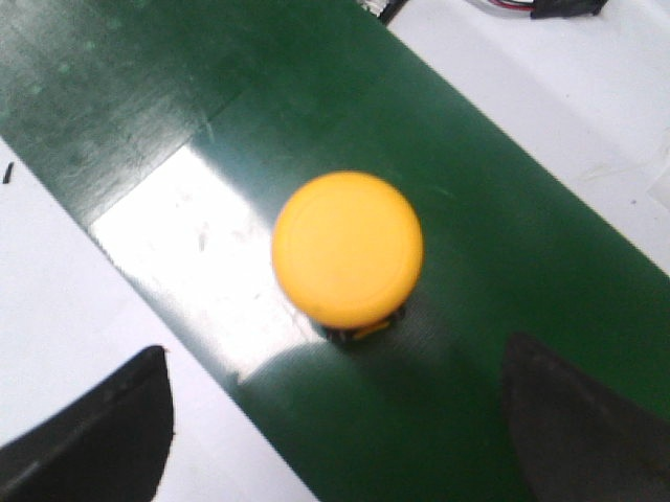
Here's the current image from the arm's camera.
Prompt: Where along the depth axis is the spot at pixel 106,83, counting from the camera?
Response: 8.7 inches

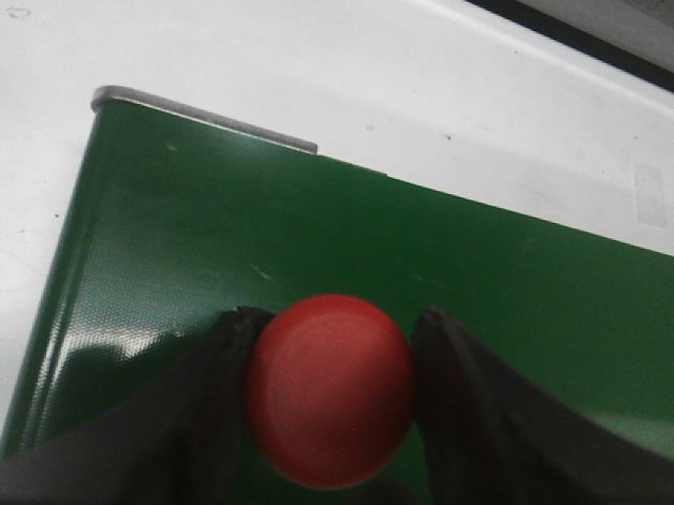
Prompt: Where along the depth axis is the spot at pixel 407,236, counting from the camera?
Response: 8.3 inches

